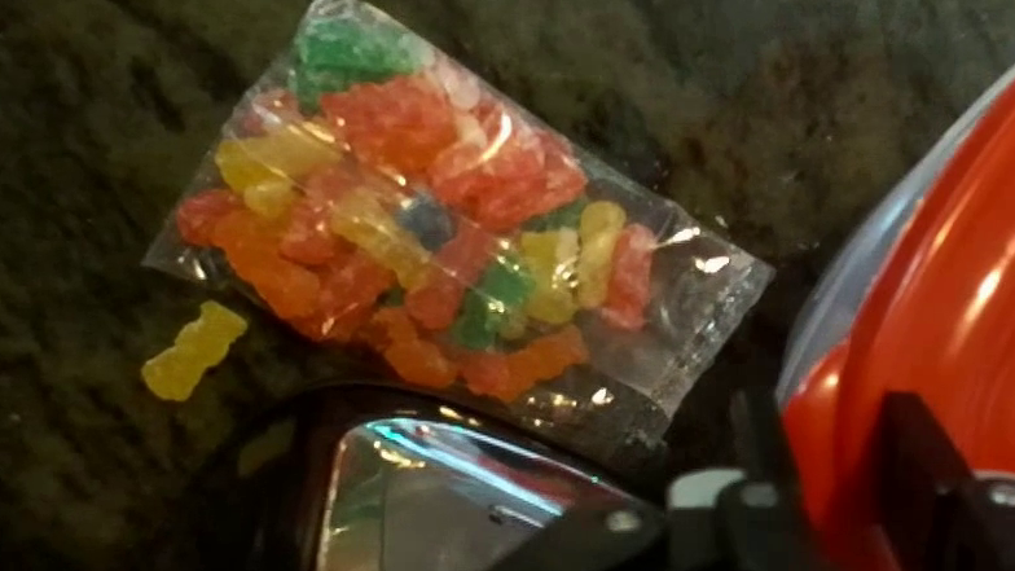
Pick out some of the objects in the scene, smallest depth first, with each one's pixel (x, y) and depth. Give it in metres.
- yellow gummy candy: [267, 198]; 0.228 m
- yellow gummy candy: [286, 154]; 0.228 m
- yellow gummy candy: [357, 218]; 0.233 m
- yellow gummy candy: [202, 343]; 0.248 m
- yellow gummy candy: [552, 257]; 0.250 m
- yellow gummy candy: [601, 222]; 0.255 m

